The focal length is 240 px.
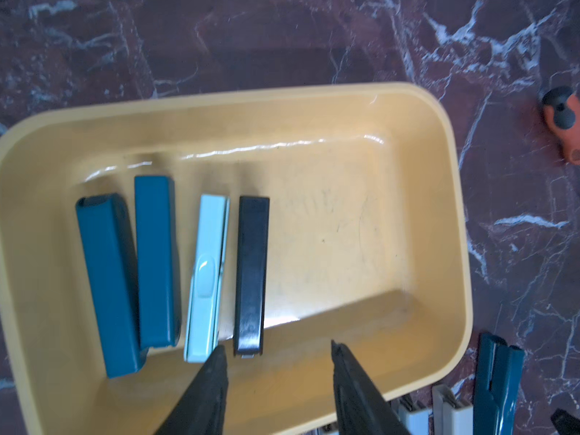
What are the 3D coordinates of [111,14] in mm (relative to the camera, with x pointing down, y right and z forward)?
(-176, -165, 217)

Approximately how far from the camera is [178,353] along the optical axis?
0.236 m

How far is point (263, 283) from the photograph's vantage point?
0.219 metres

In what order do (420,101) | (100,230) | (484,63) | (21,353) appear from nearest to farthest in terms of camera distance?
(21,353) → (100,230) → (420,101) → (484,63)

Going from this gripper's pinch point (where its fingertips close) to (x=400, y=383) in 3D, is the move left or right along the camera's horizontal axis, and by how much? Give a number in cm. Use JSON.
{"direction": "right", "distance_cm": 10.1}

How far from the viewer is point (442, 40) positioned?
0.304m

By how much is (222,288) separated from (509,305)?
38.0 cm

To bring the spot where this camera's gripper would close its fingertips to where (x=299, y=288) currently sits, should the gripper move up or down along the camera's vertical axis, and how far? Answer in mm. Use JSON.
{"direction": "down", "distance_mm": 21}

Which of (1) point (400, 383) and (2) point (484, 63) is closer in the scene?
(1) point (400, 383)

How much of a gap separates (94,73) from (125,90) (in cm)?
2.9

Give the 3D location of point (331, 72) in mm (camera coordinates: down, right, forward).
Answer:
(-150, 46, 270)

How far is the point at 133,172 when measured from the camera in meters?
0.220

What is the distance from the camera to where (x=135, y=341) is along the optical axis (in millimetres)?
198

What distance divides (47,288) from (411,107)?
0.325 metres

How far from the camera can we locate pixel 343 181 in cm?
27.3

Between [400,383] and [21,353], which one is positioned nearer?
[21,353]

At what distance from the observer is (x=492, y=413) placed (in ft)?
1.012

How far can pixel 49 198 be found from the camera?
0.595 feet

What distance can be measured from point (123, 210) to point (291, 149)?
6.60 inches

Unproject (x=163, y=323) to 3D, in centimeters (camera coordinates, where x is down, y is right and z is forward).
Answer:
(8.4, -10.8, 20.2)

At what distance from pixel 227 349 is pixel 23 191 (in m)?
0.205

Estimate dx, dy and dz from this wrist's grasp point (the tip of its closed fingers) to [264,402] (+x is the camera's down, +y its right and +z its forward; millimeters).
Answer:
(105, -20, 123)

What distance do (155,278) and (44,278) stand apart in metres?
0.074

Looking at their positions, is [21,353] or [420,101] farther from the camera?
[420,101]

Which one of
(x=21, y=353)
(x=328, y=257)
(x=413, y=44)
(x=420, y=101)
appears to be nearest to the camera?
(x=21, y=353)

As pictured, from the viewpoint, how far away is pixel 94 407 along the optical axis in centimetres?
19.5

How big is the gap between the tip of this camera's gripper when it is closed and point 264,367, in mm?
184
